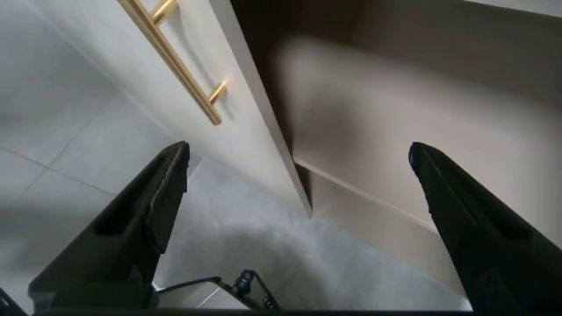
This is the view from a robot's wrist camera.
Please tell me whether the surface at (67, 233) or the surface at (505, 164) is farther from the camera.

surface at (67, 233)

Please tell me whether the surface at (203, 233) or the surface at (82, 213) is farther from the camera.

surface at (203, 233)

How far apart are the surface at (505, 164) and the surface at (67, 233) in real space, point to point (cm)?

84.0

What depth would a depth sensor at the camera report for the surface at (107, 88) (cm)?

58.3

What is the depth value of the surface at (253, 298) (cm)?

60.6

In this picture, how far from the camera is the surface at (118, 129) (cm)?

64.9

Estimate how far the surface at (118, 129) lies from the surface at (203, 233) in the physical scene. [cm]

37.7

